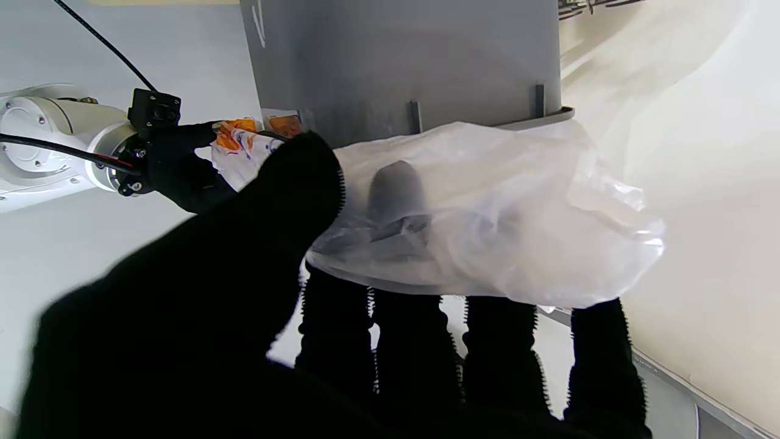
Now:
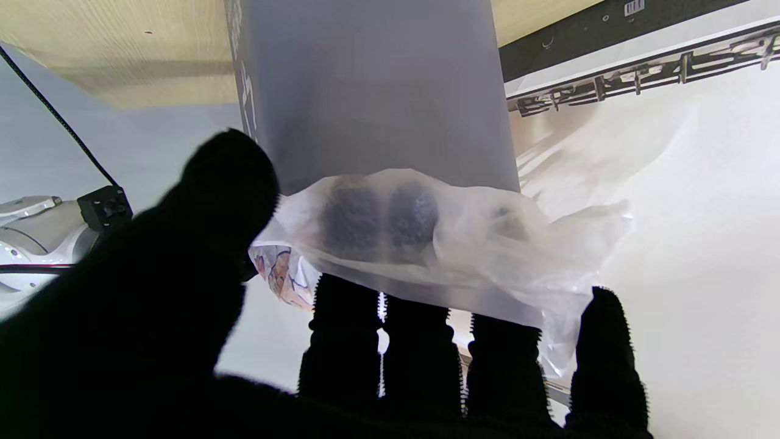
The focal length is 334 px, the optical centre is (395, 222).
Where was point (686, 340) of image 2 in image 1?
[699, 260]
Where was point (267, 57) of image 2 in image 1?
out of view
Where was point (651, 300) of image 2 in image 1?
[669, 221]
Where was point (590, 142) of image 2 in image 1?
[625, 50]
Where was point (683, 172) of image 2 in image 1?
[727, 82]
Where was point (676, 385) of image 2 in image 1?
[681, 304]
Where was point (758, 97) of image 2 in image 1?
out of view
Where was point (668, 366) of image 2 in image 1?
[676, 285]
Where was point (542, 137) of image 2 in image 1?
[572, 46]
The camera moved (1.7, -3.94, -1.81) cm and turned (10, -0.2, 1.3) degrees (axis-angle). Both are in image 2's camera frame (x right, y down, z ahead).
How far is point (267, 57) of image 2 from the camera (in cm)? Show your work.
In image 1: out of view, so can't triangulate
Depth by eye ≈ 16.8 cm
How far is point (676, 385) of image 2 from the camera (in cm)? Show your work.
In image 1: (681, 304)
Lens distortion: small
With the camera's turn undone = (681, 304) rotated by (-10, 0.2, -1.3) degrees = (703, 362)
Parallax in x = 703 - 676 = 27 px
Pixels from centre = 703 - 395 = 308 px
Depth = (focal length · move right - pixels from centre · move ahead) / parallax = (334 · 1.7 - 308 · (-1.81)) / 27 = (567.8 - (-557.48)) / 27 = 1125.28 / 27 = 41.7 cm
